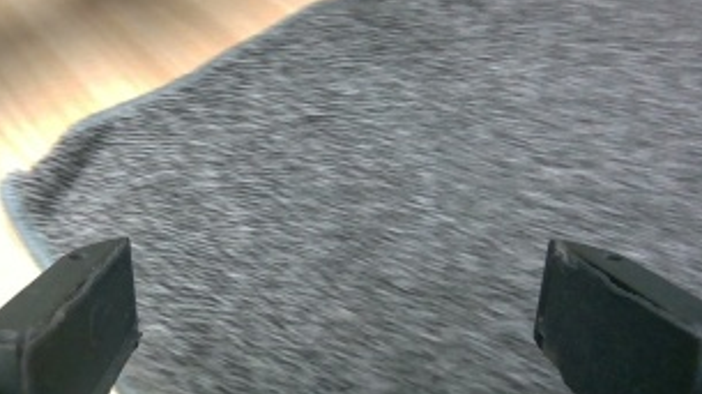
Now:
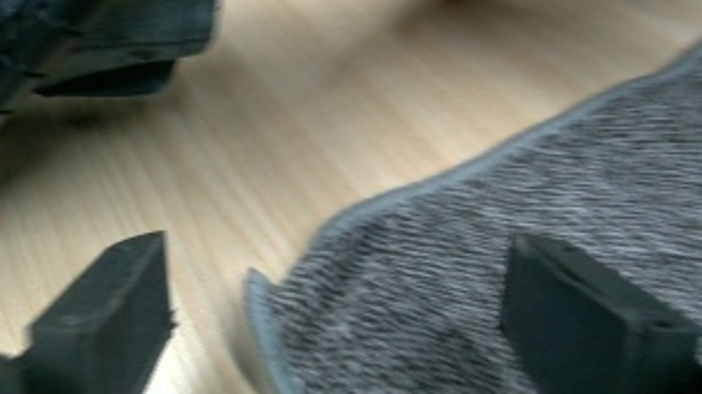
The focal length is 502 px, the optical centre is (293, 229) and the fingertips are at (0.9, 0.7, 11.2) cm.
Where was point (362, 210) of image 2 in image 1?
[98, 118]
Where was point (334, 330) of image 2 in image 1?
[70, 200]
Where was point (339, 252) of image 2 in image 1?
[71, 145]
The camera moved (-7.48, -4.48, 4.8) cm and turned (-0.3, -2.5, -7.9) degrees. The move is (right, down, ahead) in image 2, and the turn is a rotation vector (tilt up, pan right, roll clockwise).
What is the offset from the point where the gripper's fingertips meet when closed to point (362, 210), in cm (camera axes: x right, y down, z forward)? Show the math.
Same point in image 1: (98, 118)
Lens distortion: small
With the camera's turn undone = (98, 118) rotated by (0.3, 2.5, 7.9) degrees = (139, 93)
Disparity in x = 139 − 362 = -223 px
Pixels from centre = 139 − 293 = -154 px
Depth = (focal length × move right − pixels from centre × move ahead) / disparity = (502 × (-7.48) − (-154) × 4.8) / (-223) = (-3754.96 − (-739.2)) / (-223) = -3015.76 / (-223) = 13.5 cm
Right of the camera = (x − centre x) × depth / focal length = (362 − 293) × 13.5 / 502 = 1.9 cm
Down from the camera = (y − centre y) × depth / focal length = (210 − 229) × 13.5 / 502 = -0.5 cm
From the fingertips = (right, down, depth) − fingertips = (1.9, -0.5, 13.5) − (0.9, 0.7, 11.2) = (1.0, -1.2, 2.3) cm
Would the fingertips close on that exact spot? no
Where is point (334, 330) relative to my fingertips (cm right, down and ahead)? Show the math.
Same point in image 1: (70, 200)
Lens distortion: small
With the camera's turn undone = (70, 200) rotated by (0.3, 2.5, 7.9) degrees = (102, 170)
Disparity in x = 102 − 334 = -232 px
Pixels from centre = 102 − 293 = -191 px
Depth = (focal length × move right − pixels from centre × move ahead) / disparity = (502 × (-7.48) − (-191) × 4.8) / (-232) = (-3754.96 − (-916.8)) / (-232) = -2838.16 / (-232) = 12.2 cm
Right of the camera = (x − centre x) × depth / focal length = (334 − 293) × 12.2 / 502 = 1.0 cm
Down from the camera = (y − centre y) × depth / focal length = (330 − 229) × 12.2 / 502 = 2.5 cm
From the fingertips = (right, down, depth) − fingertips = (1.0, 2.5, 12.2) − (0.9, 0.7, 11.2) = (0.1, 1.8, 1.0) cm
Would the fingertips close on that exact spot? no
